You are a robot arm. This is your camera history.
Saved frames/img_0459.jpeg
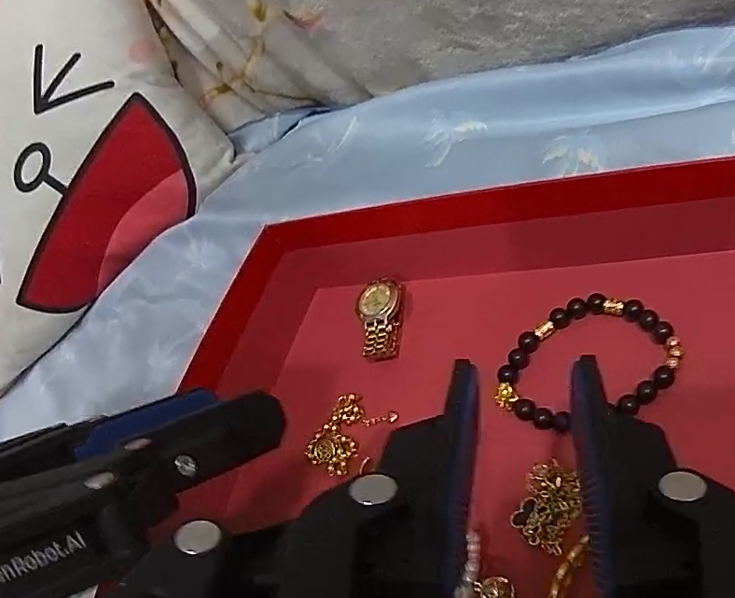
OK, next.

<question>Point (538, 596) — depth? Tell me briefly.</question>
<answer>The depth is 16.2 cm.</answer>
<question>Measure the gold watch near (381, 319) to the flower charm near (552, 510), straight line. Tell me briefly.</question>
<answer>Roughly 11.5 cm in a straight line.</answer>
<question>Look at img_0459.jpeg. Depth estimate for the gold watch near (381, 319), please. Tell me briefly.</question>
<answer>25.9 cm from the camera.</answer>
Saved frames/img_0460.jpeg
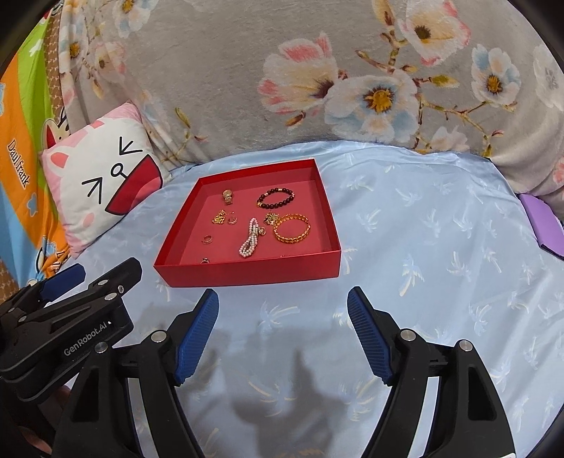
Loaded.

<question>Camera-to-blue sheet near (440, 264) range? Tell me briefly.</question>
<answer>Around 24.4 cm.</answer>
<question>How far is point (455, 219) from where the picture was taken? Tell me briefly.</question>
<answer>Point (455, 219) sits about 28.5 cm away.</answer>
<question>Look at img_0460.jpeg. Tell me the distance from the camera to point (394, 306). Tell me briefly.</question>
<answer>21.9 cm, roughly.</answer>
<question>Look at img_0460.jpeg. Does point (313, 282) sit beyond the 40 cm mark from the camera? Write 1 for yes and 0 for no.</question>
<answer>0</answer>
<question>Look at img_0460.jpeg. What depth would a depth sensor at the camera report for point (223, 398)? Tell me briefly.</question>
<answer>Somewhere near 16.8 cm.</answer>
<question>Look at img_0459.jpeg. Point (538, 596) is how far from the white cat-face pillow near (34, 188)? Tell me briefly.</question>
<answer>Around 42.9 cm.</answer>
